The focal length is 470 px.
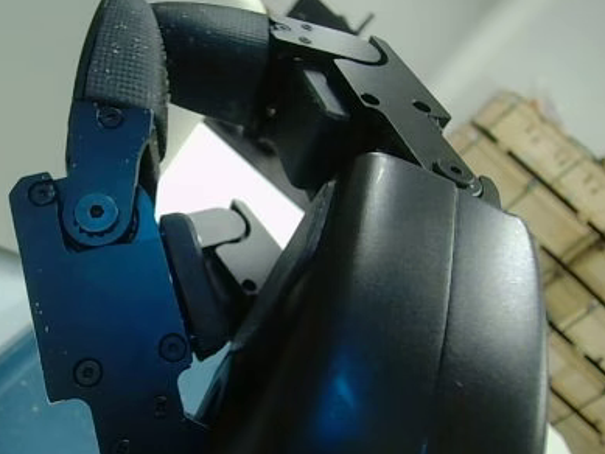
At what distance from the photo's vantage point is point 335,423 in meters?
0.052

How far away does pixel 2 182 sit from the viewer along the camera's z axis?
0.641 feet

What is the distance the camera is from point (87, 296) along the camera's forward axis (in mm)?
65

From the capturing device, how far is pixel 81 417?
179 millimetres
